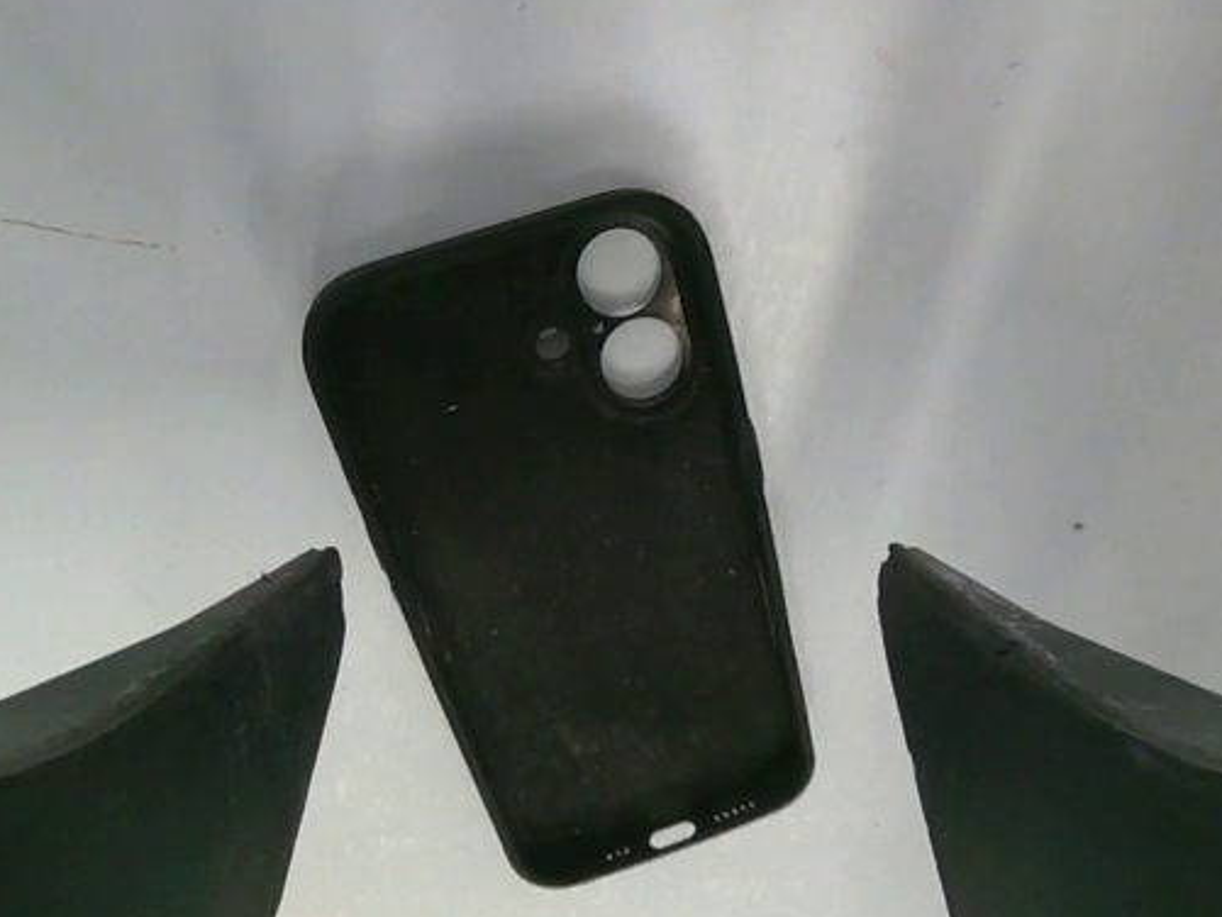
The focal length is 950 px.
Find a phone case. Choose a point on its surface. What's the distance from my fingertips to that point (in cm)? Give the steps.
Where the fingertips would meet: at (600, 563), depth ≈ 14.9 cm
Phone case: at (569, 530), depth ≈ 19.5 cm
Ahead = object depth - fingertip depth = 19.5 - 14.9 = 4.6 cm
Right of the fingertips ≈ -0.7 cm
Down from the fingertips ≈ -0.2 cm
Distance = √(ahead² + right² + down²) = √(4.6² + (-0.7)² + (-0.2)²) = 4.7 cm
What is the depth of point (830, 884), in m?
0.250
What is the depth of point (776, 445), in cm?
20.0
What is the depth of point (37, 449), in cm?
17.2
